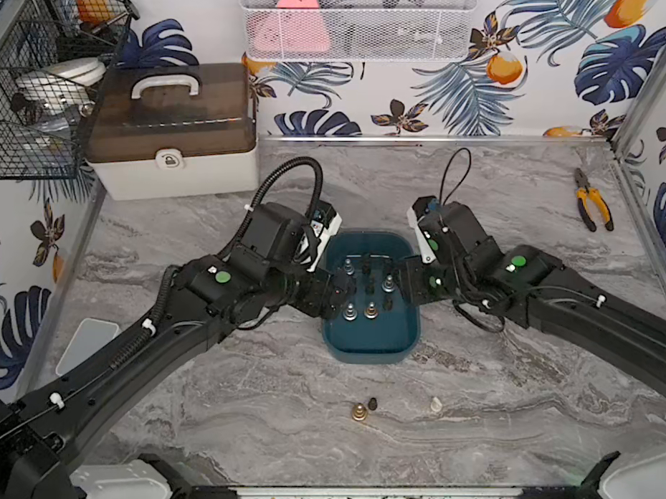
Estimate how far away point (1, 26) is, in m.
0.85
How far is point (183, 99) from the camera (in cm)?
104.6
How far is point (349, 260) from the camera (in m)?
0.99
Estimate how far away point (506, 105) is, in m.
1.21
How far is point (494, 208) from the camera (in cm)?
112.4
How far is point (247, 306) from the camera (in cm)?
55.9
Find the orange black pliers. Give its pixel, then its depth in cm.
(586, 195), 113.4 cm
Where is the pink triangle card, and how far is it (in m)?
(295, 25), 0.889 m
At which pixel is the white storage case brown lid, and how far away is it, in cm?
(168, 130), 104.1 cm
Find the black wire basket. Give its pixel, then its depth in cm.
(21, 97), 85.3 cm
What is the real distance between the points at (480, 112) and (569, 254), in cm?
38.0
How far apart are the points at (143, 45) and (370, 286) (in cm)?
66.1
